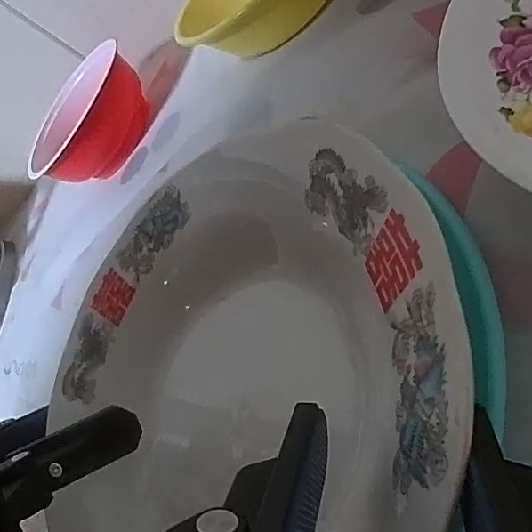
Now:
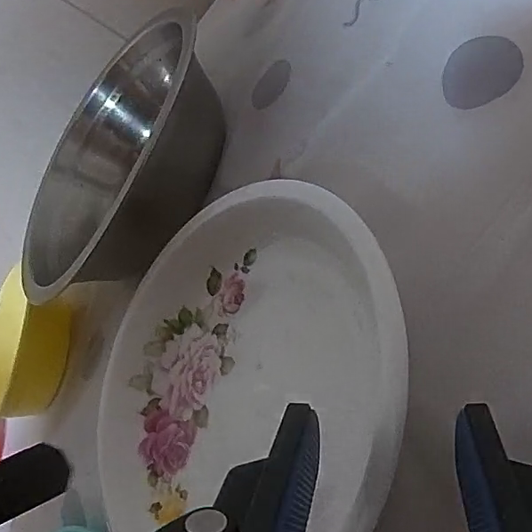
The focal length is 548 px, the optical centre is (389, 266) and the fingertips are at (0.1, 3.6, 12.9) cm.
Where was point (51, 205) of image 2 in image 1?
out of view
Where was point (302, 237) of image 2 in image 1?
out of view
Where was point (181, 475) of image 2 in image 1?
out of view
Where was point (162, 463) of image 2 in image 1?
[518, 75]
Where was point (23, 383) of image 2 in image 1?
[254, 16]
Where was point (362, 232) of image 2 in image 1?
out of view
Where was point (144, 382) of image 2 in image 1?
out of view
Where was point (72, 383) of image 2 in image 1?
[331, 21]
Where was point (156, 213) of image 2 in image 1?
out of view
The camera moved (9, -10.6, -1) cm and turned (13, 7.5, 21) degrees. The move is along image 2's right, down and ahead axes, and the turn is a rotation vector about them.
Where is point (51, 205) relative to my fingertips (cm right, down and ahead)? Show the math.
Match in image 1: out of view, so can't triangulate
Depth by eye: about 27.9 cm
Right of the camera: about -20.1 cm
Down from the camera: about -3.7 cm
Offset = (right, down, depth) - fingertips = (-20.1, -3.7, 27.9) - (0.1, 3.6, 12.9) = (-20.2, -7.3, 15.0) cm
Is that point where the fingertips would close? no
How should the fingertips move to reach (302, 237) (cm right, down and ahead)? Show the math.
Match in image 1: out of view, so can't triangulate
Depth by eye: about 17.6 cm
Right of the camera = (x - centre x) * depth / focal length = (302 - 389) * 17.6 / 548 = -2.8 cm
Down from the camera = (y - centre y) * depth / focal length = (237 - 266) * 17.6 / 548 = -0.9 cm
Offset = (right, down, depth) - fingertips = (-2.8, -0.9, 17.6) - (0.1, 3.6, 12.9) = (-2.9, -4.5, 4.7) cm
Is that point where the fingertips would close? no
